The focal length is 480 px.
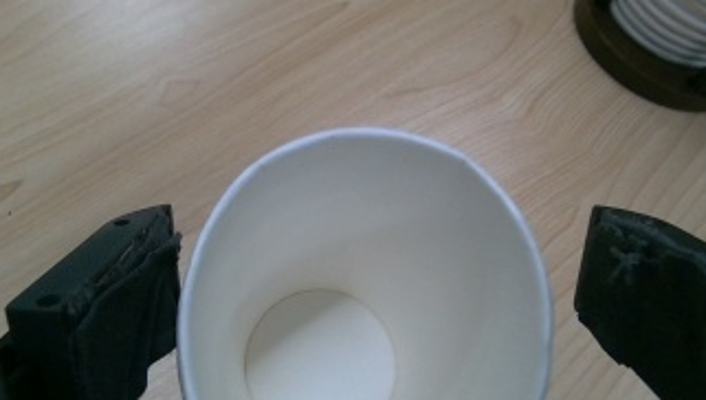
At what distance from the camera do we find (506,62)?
25.4 cm

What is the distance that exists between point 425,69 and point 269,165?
162 mm

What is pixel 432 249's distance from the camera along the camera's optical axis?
0.376 feet

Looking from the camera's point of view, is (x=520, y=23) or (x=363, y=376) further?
(x=520, y=23)

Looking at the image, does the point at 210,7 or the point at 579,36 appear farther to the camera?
the point at 579,36

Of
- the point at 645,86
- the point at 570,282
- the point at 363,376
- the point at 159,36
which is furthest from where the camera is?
the point at 645,86

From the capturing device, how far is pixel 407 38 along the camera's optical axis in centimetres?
25.0

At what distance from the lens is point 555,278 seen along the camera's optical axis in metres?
0.200

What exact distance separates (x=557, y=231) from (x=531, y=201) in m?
0.017

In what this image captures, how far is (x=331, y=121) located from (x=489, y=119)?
3.03 inches

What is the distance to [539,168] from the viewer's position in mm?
226

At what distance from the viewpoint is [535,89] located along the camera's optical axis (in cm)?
24.9

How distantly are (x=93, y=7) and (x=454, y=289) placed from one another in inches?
8.55

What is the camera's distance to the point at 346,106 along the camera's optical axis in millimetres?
223

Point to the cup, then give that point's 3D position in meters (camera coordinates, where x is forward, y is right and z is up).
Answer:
(359, 321), at (0.176, 0.002, -0.045)

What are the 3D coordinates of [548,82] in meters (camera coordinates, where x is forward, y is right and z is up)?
(0.252, 0.100, 0.060)

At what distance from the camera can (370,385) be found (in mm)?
164

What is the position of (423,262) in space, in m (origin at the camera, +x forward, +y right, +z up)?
(0.122, 0.018, -0.016)
